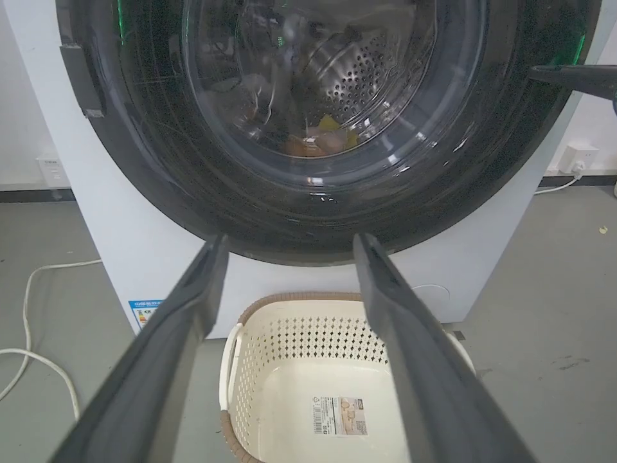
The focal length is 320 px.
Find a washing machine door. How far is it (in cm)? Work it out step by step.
Location: (155, 160)
Edges: (96, 133), (548, 133)
Size in the image = 548 - 96 = 452 px
Physical size ≈ 47.5 cm
Depth = focal length · physical size / size in the image = 320 · 47.5 / 452 = 33.6 cm
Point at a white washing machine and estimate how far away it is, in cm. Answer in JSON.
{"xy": [143, 244], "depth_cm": 42.7}
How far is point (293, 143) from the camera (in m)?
0.401
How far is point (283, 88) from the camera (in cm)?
36.6
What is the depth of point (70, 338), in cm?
59.6
